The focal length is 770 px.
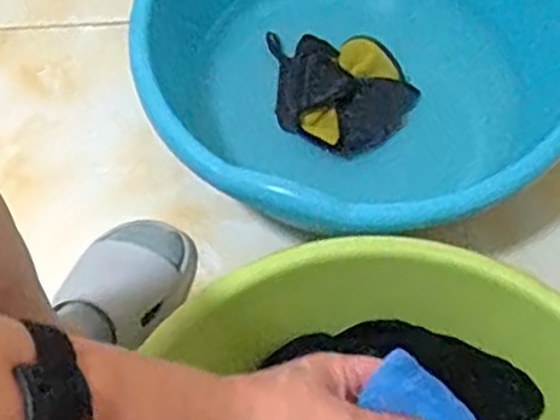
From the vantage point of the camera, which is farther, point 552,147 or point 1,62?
point 1,62

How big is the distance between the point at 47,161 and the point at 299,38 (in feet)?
1.09

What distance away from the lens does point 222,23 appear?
88.8 cm

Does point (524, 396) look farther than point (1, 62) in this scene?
No

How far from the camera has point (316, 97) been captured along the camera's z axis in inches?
33.74

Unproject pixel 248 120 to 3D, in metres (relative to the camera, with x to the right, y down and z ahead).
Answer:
(-0.035, -0.099, 0.839)

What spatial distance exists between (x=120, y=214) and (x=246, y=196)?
0.22 meters

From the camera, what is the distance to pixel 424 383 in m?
0.42

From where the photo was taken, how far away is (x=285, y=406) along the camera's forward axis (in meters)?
0.39

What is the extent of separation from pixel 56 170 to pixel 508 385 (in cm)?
54.6

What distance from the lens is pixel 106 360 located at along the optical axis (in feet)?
1.12

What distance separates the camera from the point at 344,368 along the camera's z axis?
44.5cm

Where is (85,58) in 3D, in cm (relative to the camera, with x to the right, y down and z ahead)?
(-24.4, -18.9, 95.1)

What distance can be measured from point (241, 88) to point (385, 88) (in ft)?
0.54

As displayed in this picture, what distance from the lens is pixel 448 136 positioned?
2.710ft

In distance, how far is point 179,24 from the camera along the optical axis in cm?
82.7

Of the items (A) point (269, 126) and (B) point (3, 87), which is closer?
(A) point (269, 126)

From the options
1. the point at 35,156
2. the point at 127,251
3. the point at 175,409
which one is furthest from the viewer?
the point at 35,156

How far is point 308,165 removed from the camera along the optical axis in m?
0.83

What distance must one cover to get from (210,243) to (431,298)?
0.894 ft

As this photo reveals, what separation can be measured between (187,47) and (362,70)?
20.3 centimetres

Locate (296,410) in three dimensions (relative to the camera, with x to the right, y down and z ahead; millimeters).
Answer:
(8, 101, 387)

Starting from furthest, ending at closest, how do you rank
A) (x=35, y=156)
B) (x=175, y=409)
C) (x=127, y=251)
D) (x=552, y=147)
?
(x=35, y=156), (x=127, y=251), (x=552, y=147), (x=175, y=409)
